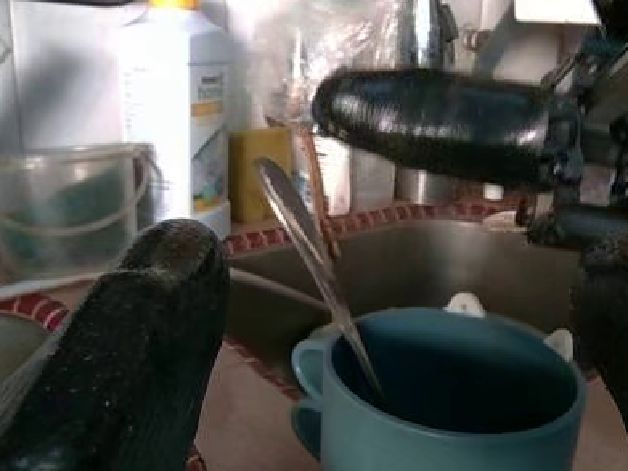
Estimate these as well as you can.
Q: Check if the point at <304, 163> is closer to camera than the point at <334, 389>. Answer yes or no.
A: no
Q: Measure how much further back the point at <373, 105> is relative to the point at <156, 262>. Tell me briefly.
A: 3.3 inches, approximately.
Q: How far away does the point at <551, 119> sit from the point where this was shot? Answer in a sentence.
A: The point at <551, 119> sits about 6.3 inches away.
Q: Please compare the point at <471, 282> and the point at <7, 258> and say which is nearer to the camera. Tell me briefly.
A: The point at <7, 258>, by the look of it.
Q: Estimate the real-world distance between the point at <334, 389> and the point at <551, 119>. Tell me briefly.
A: About 4.0 inches apart.
